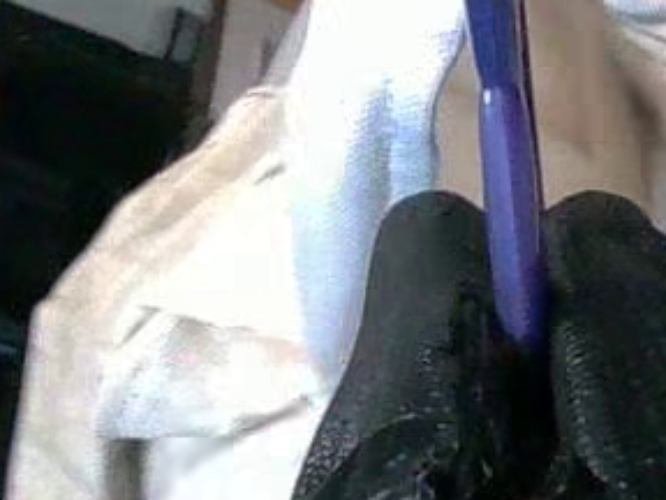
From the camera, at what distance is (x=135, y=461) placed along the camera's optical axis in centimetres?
43.7

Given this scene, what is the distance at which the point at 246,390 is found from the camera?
1.045 ft

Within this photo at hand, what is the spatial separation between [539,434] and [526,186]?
0.80 inches

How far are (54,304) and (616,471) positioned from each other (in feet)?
1.65

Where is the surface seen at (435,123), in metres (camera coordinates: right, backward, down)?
(0.014, -0.124, -0.017)

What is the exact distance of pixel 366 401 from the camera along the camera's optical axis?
0.224ft

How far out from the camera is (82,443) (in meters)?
0.46

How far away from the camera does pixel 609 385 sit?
6.5 centimetres

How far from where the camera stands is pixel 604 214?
83 mm

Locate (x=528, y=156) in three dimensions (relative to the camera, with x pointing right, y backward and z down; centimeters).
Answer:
(1.7, -7.8, -0.8)

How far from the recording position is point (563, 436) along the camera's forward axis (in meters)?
0.07

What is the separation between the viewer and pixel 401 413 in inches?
2.59

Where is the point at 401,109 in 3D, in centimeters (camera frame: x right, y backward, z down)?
(1.0, -12.5, -1.9)

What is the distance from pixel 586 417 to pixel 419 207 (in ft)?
0.11

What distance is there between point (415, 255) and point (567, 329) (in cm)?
1.7

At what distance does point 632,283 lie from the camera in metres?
0.07
